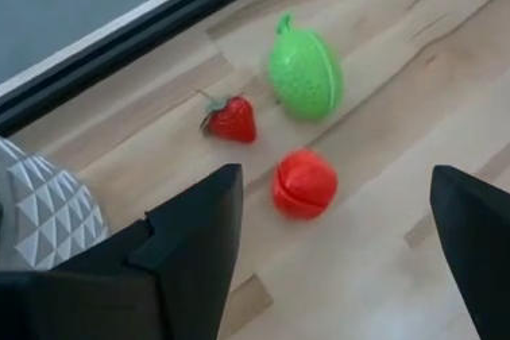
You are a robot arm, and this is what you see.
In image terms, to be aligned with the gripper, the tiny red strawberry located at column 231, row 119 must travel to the right.
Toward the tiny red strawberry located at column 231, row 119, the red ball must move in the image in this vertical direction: up.
